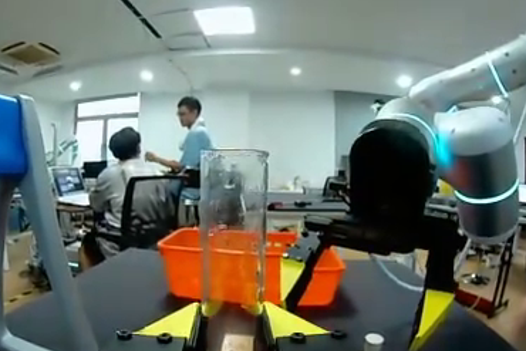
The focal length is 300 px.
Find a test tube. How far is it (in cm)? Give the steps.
Pixel: (235, 175)
Edges: (204, 301), (261, 303)
Span in pixels = √((261 - 204)² + (303 - 301)²) = 57 px
True span ≈ 1.8 cm
Distance = focal length × true span / span in pixels = 300 × 1.8 / 57 = 9.5 cm
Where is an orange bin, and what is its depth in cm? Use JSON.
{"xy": [181, 250], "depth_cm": 44.5}
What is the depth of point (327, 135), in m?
5.124
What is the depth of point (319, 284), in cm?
42.9
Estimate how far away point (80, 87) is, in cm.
474.8
